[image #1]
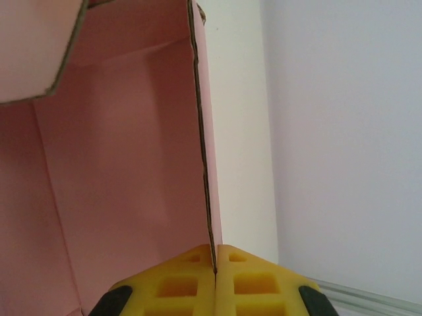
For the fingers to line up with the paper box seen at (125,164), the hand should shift 4.9 centimeters to the left.
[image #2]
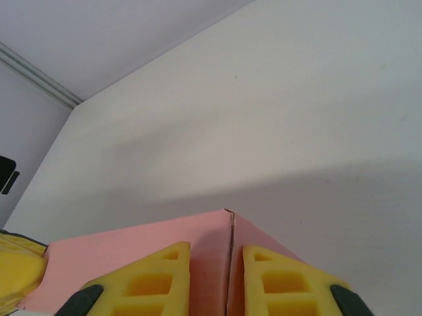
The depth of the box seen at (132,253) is 10.7 centimeters.
